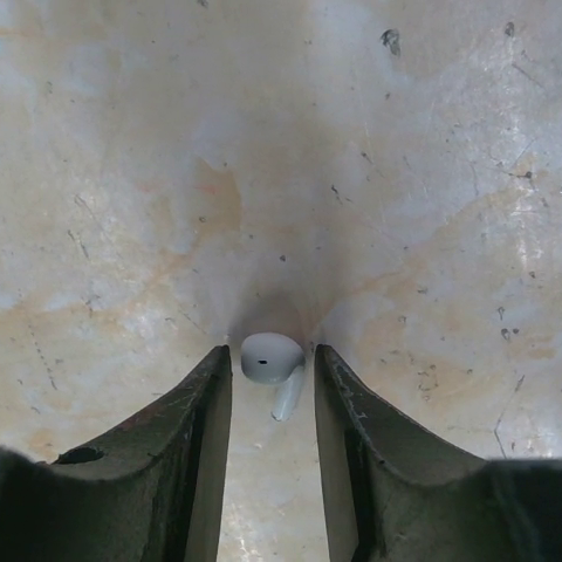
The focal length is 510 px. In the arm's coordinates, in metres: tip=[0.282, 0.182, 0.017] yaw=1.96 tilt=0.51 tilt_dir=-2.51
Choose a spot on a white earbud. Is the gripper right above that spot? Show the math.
White earbud: pixel (271, 351)
Where the gripper would land: (273, 354)
Error right in the image: about 0.000 m
Error up in the image: about 0.002 m
Image right, in the arm's axes = (cos(yaw), sin(yaw)) = (cos(1.96), sin(1.96)) = (-0.379, 0.925)
Image up, in the arm's axes = (-sin(yaw), cos(yaw)) = (-0.925, -0.379)
Move = error right * image right + error up * image up = 0.000 * (-0.379, 0.925) + 0.002 * (-0.925, -0.379) = (-0.002, -0.001) m
New position = tip + move = (0.282, 0.182) + (-0.002, -0.001) = (0.280, 0.181) m
Distance to move = sqrt((-0.002)^2 + (-0.001)^2) = 0.002 m
Lined up (within 0.02 m)? 0.002 < 0.02, so yes
